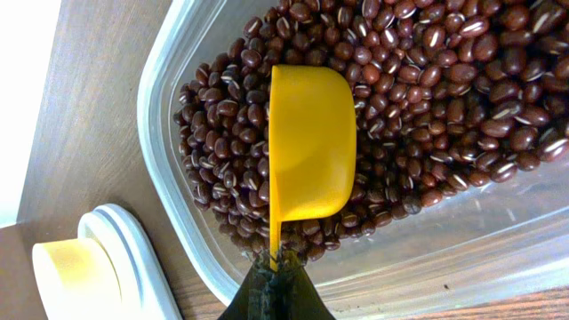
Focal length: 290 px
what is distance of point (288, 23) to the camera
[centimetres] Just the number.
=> 10.4
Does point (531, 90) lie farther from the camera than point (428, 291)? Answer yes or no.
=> No
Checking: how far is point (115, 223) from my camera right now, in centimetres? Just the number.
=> 30.8
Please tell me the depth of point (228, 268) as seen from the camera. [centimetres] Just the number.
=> 12.4
